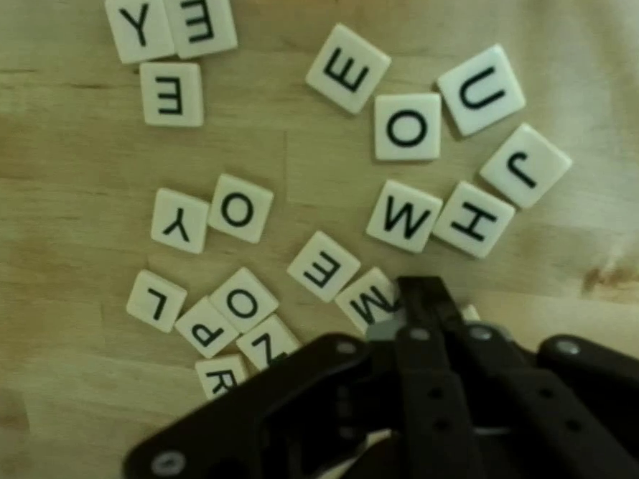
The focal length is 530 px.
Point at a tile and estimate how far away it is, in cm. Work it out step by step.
Position in the image: (350, 64)
Opposite edges: (319, 51), (374, 87)
Size in the image = sqrt((374 - 319)^2 + (87 - 51)^2) = 66 px
True size ≈ 1.9 cm
Depth = focal length * true size / size in the image = 530 * 1.9 / 66 = 15.3 cm
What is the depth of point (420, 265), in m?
0.172
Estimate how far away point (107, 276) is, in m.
0.197
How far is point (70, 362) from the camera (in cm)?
21.6
